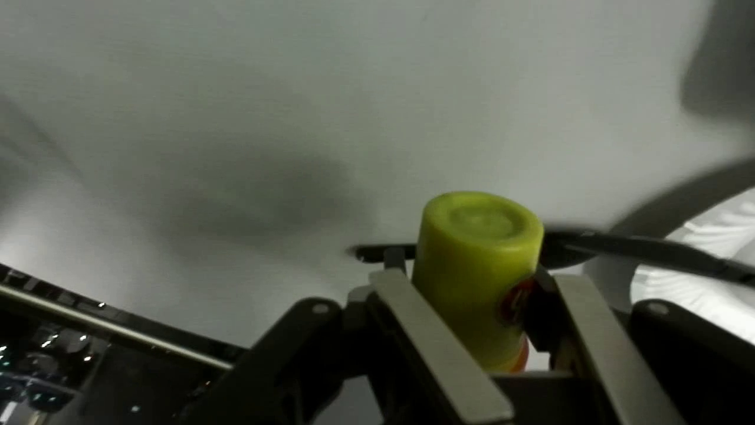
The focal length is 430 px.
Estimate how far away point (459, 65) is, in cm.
16.9
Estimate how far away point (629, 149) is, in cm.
18.7
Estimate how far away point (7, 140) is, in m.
0.288
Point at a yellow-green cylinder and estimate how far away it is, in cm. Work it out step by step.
Position in the image: (481, 232)
Endpoints: (413, 271), (522, 286)
Span in the image = √((522 − 413)² + (286 − 271)²) = 110 px
Physical span ≈ 3.4 cm
Depth = focal length × physical span / span in the image = 430 × 3.4 / 110 = 13.3 cm
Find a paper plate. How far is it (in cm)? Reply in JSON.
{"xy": [719, 232], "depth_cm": 21.4}
